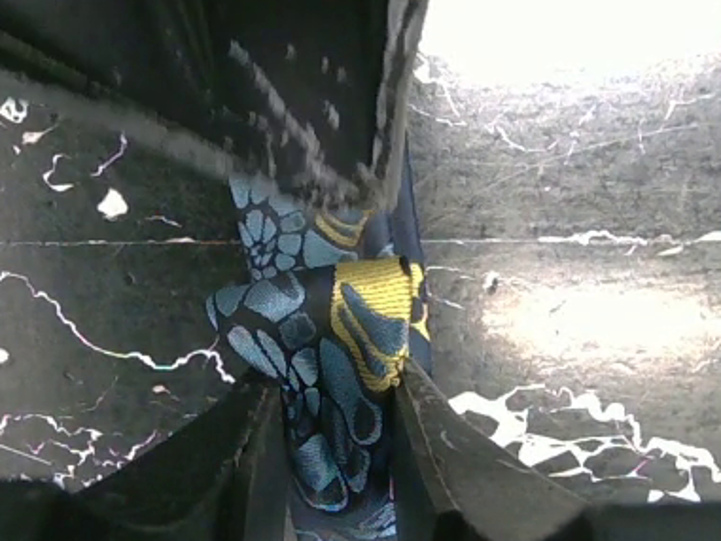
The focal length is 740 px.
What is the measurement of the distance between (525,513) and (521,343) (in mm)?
107

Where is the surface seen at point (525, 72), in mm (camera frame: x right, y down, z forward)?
(36, -43, 162)

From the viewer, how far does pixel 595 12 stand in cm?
15.9

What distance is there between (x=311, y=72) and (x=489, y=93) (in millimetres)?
91

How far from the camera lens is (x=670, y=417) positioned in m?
0.18

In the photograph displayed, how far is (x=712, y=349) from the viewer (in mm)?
178

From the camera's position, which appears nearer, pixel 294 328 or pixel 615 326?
pixel 294 328

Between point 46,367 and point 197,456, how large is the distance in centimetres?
10.6

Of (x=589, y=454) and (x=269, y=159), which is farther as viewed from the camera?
(x=589, y=454)

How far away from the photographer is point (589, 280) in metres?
0.17

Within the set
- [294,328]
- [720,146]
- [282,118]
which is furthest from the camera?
[720,146]

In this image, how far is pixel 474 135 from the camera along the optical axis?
0.543 feet

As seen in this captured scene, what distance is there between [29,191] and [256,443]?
104mm

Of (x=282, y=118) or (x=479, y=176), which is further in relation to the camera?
(x=479, y=176)

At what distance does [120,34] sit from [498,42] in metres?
0.11

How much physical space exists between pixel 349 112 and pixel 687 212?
0.11 m

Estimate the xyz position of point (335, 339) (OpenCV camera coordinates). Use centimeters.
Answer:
(-0.4, 1.1, 12.0)

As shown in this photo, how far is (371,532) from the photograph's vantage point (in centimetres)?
13.9

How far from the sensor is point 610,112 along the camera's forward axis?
0.16m

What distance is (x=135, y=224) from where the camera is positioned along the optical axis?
171 millimetres

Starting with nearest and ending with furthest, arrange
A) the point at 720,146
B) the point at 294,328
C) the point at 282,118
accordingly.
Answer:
the point at 282,118 < the point at 294,328 < the point at 720,146

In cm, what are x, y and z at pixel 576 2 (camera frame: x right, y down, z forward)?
(4.6, -5.7, 15.8)

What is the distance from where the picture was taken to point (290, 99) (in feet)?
0.27
